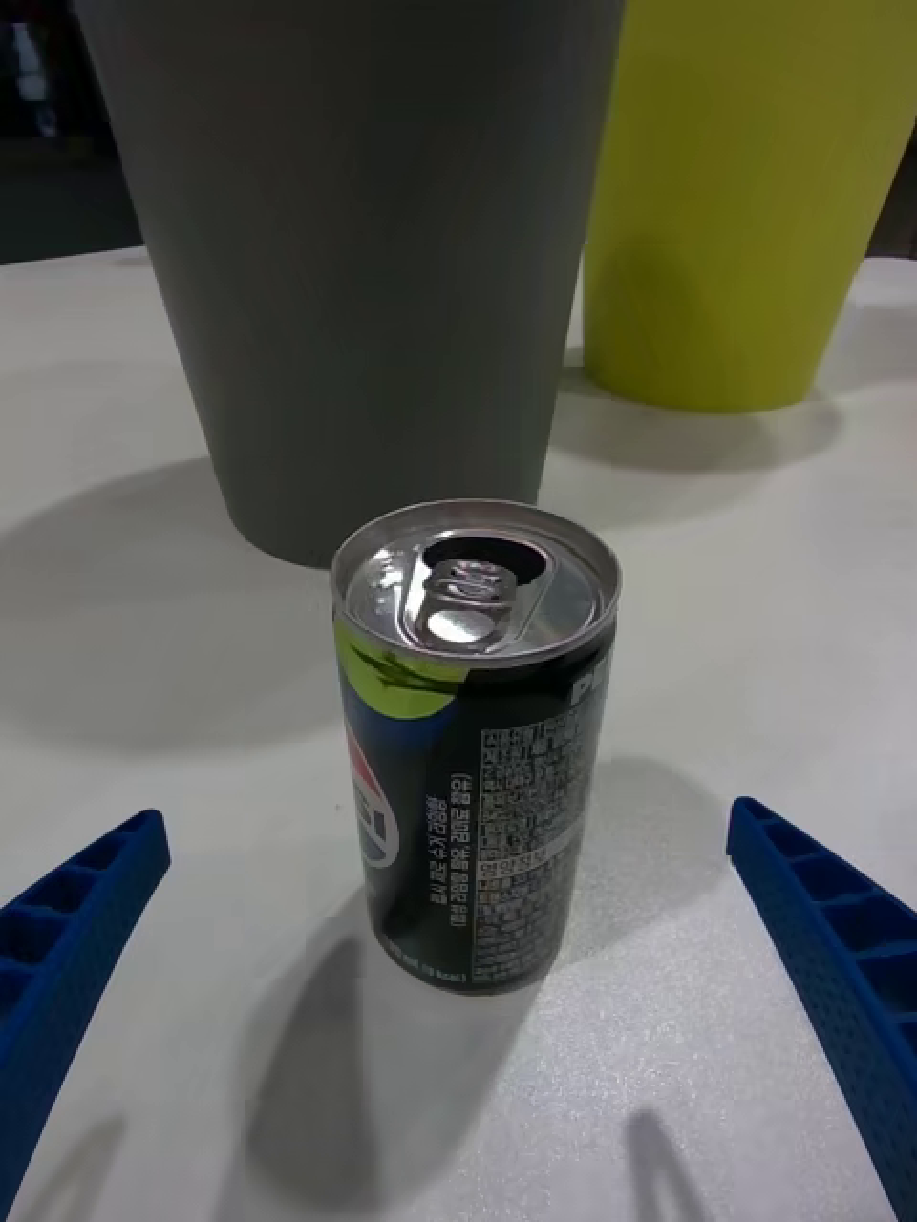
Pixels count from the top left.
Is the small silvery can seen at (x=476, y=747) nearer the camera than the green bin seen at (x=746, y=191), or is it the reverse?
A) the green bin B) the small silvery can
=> B)
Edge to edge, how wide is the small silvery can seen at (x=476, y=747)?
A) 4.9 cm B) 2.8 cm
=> A)
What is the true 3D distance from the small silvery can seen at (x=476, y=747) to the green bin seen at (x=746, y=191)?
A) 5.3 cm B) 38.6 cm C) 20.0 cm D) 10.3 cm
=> B)
